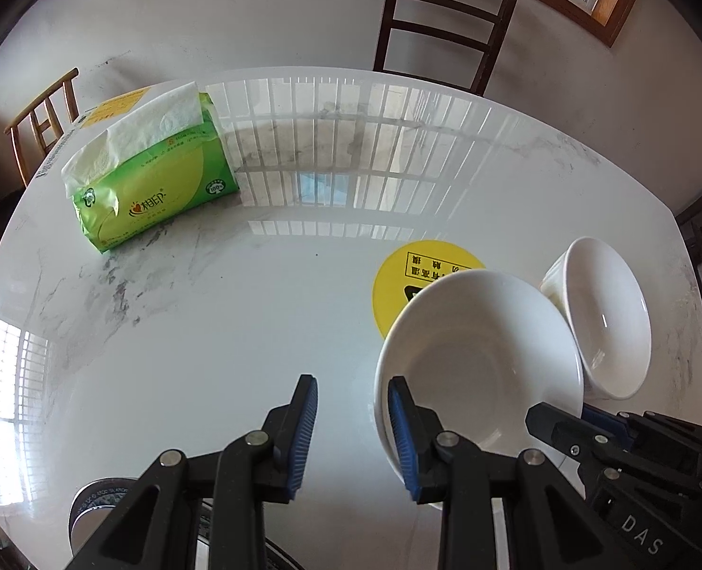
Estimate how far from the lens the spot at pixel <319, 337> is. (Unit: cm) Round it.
18

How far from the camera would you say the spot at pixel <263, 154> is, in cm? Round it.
24

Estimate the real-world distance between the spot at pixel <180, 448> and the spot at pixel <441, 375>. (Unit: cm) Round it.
17

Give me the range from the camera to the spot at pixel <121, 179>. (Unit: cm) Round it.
15

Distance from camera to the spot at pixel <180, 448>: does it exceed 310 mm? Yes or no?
no

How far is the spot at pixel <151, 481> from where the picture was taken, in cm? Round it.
5

